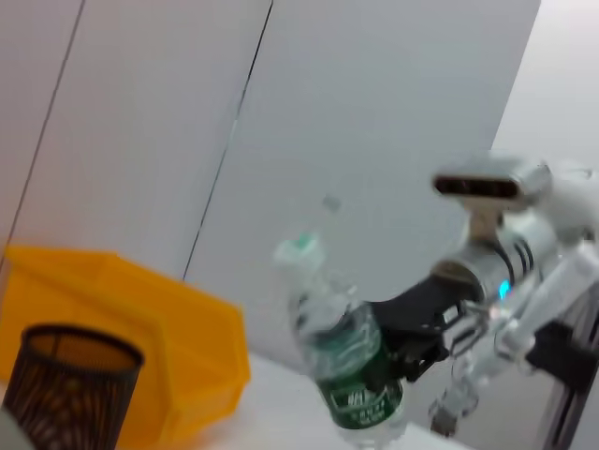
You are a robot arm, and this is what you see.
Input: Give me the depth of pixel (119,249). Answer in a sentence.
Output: Measured from the camera, pixel (119,249) is 73.3 centimetres away.
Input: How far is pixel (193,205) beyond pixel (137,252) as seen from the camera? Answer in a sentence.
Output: The extra depth of pixel (193,205) over pixel (137,252) is 11.8 centimetres.
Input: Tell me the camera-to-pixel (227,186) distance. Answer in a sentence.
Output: From the viewpoint of this photo, pixel (227,186) is 93.3 centimetres away.
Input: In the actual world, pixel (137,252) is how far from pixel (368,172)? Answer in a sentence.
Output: Between pixel (137,252) and pixel (368,172), the distance is 36.8 centimetres.
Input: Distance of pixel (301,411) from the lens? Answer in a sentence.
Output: In this image, the depth of pixel (301,411) is roughly 71.1 centimetres.
